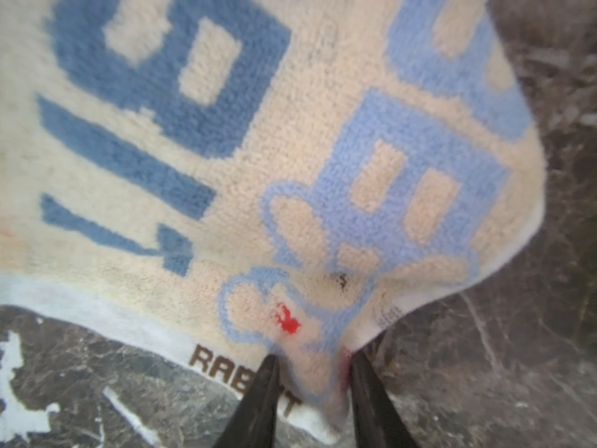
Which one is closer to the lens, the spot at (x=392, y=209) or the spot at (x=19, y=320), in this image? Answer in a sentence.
The spot at (x=392, y=209) is nearer.
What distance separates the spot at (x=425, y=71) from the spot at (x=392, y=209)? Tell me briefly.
About 3.1 centimetres.
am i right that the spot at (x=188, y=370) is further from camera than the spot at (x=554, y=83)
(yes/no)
yes
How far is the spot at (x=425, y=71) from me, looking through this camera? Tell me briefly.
Roughly 5.7 centimetres from the viewpoint.
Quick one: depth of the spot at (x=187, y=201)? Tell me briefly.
Somewhere near 6.6 centimetres.
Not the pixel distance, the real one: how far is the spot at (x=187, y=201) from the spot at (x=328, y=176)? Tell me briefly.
~3.6 centimetres
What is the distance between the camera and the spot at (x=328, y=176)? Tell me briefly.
Estimated at 6.1 centimetres.
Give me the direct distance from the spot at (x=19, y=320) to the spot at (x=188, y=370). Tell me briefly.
Around 7.1 centimetres, point to point.
